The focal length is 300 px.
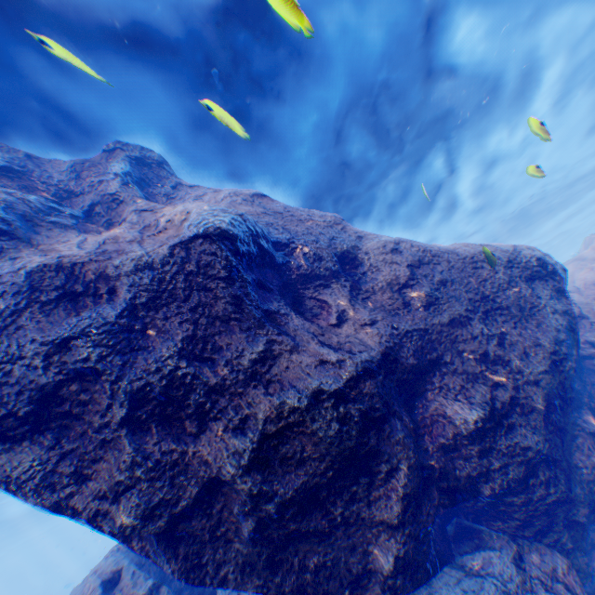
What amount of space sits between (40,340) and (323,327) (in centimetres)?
345

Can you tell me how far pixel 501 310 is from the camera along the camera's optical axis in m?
5.03

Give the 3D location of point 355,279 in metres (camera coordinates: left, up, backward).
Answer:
(-1.03, 0.32, -5.27)

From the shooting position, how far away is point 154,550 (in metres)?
3.28

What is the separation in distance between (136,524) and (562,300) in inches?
282

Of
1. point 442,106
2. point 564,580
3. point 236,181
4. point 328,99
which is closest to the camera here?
point 564,580

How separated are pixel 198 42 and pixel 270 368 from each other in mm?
6396

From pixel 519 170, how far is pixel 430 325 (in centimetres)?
1802

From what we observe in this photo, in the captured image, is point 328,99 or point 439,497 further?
point 328,99

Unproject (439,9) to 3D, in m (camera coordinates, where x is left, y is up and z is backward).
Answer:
(-3.51, 7.11, -7.36)

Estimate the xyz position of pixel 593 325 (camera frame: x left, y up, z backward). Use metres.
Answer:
(-6.39, -0.61, -6.42)

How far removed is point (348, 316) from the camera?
4.68 meters

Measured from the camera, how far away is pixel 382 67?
795 centimetres

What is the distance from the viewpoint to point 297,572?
130 inches

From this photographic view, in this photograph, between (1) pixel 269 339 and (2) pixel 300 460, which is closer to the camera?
(2) pixel 300 460

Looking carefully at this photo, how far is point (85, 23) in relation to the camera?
4902mm

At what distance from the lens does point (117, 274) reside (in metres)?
3.78

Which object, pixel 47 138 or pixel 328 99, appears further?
pixel 328 99

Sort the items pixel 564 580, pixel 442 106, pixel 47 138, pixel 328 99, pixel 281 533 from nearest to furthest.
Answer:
pixel 281 533 < pixel 564 580 < pixel 47 138 < pixel 328 99 < pixel 442 106

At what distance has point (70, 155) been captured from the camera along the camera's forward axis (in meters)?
6.37

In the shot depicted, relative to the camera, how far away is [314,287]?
5074mm

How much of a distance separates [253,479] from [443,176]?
1507 centimetres

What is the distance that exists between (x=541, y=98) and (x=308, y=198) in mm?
10815
